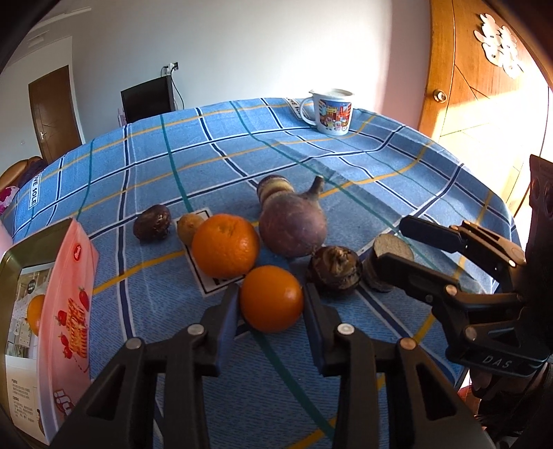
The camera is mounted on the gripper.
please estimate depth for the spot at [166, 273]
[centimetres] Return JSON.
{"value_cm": 14.4}
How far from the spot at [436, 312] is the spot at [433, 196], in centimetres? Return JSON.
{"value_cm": 25.0}
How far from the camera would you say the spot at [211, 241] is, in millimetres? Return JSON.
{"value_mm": 127}
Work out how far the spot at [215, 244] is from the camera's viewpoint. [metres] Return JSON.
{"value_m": 0.126}
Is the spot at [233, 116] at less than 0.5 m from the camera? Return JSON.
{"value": true}
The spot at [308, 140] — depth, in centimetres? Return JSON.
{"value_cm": 35.9}
